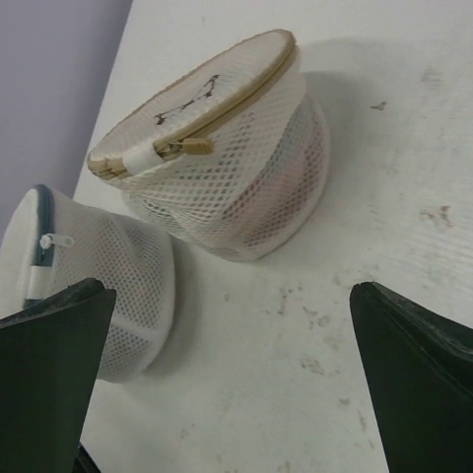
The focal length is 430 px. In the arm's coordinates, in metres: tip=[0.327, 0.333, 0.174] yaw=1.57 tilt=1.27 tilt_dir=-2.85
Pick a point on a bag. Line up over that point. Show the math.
Bag: pixel (214, 158)
Where the gripper would land: (412, 318)
Offset right in the image ≈ -0.058 m
Offset up in the image ≈ 0.086 m
Image right, in the arm's axes = (cos(yaw), sin(yaw)) = (cos(1.57), sin(1.57)) = (0.001, 1.000)
Image up, in the arm's axes = (-sin(yaw), cos(yaw)) = (-1.000, 0.001)
Move = offset right * image right + offset up * image up = -0.058 * (0.001, 1.000) + 0.086 * (-1.000, 0.001) = (-0.086, -0.058) m
Target = tip + move = (0.327, 0.333) + (-0.086, -0.058) = (0.241, 0.275) m
Length of the move = sqrt((-0.086)^2 + (-0.058)^2) = 0.104 m
Already lined up (within 0.02 m)? 0.104 >= 0.02, so no
